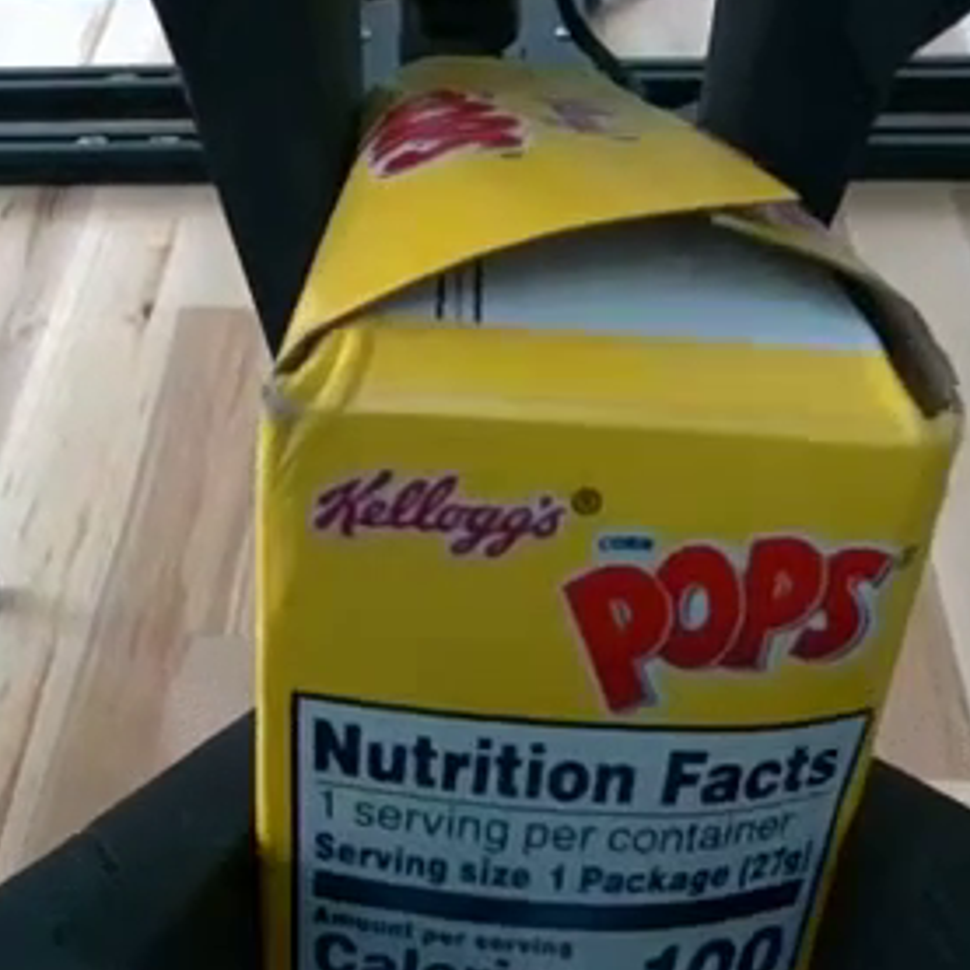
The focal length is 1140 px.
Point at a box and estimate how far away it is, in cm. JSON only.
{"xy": [614, 421], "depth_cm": 6.2}
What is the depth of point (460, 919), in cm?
7.6
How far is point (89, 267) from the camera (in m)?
0.524
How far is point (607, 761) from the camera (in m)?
0.071
